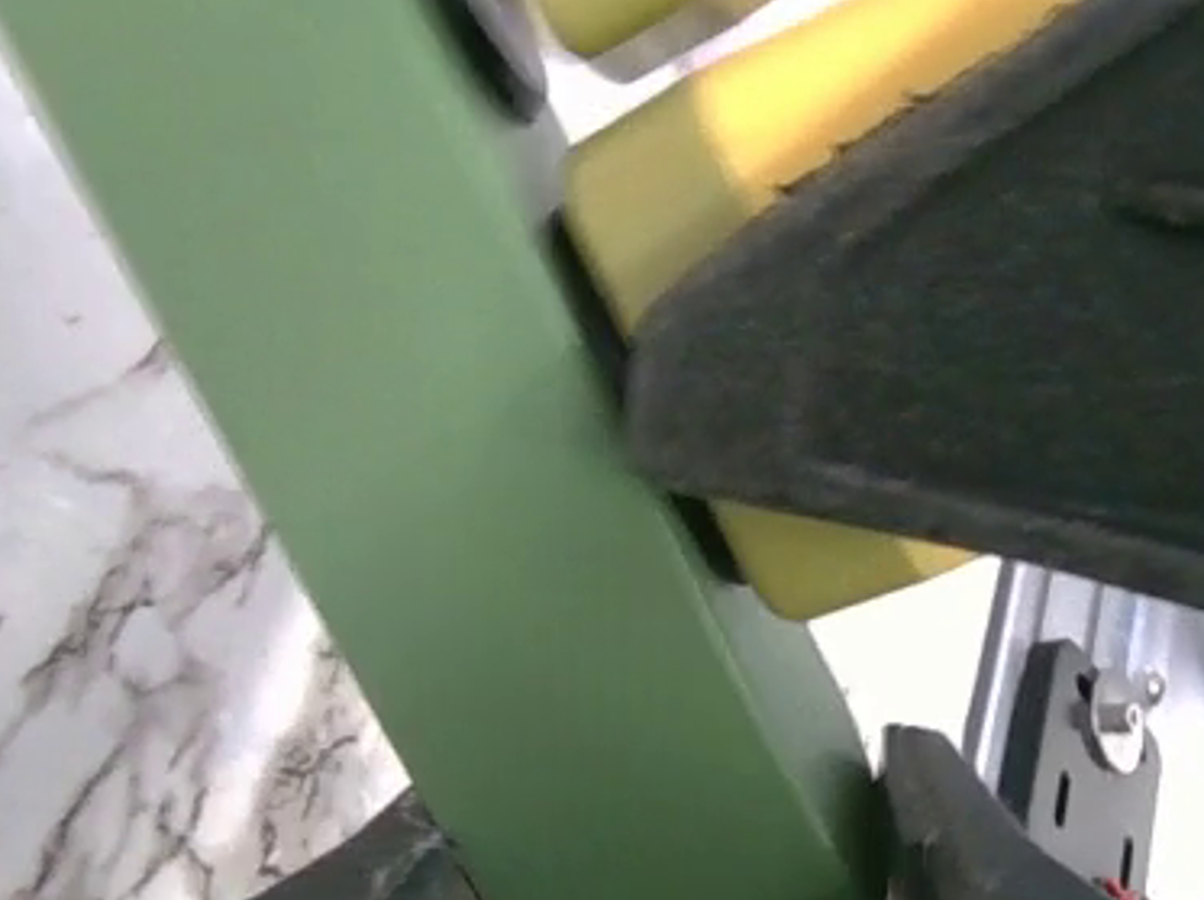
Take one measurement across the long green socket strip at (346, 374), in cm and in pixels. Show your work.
Real size ≈ 2.8 cm
Endpoints: (227, 441), (546, 263)
Apparent size = √((546 - 227)² + (441 - 263)²) = 365 px
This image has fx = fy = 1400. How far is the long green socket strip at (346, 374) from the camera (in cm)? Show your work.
Distance = focal length × real size / apparent size = 1400 × 2.8 / 365 = 10.7 cm
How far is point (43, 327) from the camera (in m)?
0.180
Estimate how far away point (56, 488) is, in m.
0.178
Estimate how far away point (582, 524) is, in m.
0.105
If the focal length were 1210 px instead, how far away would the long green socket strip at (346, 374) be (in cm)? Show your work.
Distance = focal length × real size / apparent size = 1210 × 2.8 / 365 = 9.3 cm
